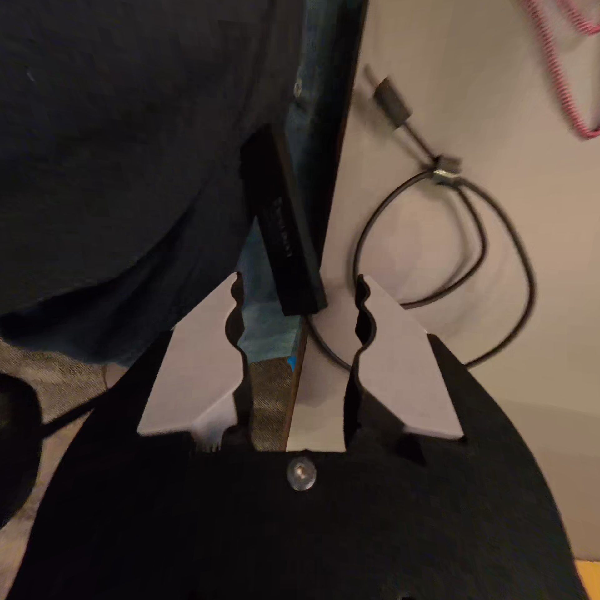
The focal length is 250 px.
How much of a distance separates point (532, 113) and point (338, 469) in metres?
0.238

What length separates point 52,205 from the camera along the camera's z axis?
0.080 meters

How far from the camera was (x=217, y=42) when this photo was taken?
98mm

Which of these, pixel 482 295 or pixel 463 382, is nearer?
pixel 463 382

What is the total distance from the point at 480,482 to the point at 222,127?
0.157 meters

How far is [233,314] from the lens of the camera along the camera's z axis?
10.1 centimetres

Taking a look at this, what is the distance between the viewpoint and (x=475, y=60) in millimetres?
156

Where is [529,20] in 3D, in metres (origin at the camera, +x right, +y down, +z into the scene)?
(0.143, -0.174, 0.157)

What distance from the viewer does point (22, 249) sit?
0.080 meters

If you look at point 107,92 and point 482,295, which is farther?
point 482,295

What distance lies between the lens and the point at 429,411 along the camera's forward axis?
0.065m

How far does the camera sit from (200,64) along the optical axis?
3.77 inches

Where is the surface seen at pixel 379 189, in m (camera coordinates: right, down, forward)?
(0.050, -0.069, 0.159)

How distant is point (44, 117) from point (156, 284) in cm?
9.9

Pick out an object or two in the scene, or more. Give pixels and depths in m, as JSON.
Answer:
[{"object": "dark plug", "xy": [391, 100], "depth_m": 0.137}, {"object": "table", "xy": [422, 48], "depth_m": 0.153}, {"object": "slim black hub", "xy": [289, 240], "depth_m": 0.139}]

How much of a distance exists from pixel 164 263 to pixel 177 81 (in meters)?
0.091

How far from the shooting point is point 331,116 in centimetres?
18.4

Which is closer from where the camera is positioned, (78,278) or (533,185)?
(78,278)
